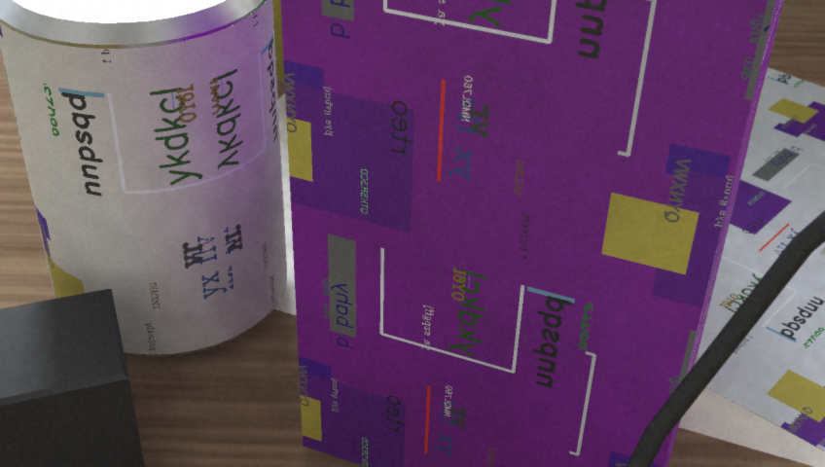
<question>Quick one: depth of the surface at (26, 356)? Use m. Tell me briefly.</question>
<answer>The depth is 0.269 metres.</answer>
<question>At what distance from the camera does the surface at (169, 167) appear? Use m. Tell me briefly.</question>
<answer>The surface at (169, 167) sits about 0.282 metres away.</answer>
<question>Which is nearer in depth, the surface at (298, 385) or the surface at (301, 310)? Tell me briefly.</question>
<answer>The surface at (301, 310) sits closer.</answer>
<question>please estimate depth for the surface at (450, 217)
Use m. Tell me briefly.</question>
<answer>I'd estimate 0.232 metres.</answer>
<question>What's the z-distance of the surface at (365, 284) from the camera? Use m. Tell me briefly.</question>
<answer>That's 0.253 metres.</answer>
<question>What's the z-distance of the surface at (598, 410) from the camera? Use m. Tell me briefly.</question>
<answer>The camera is 0.246 metres from the surface at (598, 410).</answer>
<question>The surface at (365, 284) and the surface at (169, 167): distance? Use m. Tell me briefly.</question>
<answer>That's roughly 0.067 metres.</answer>
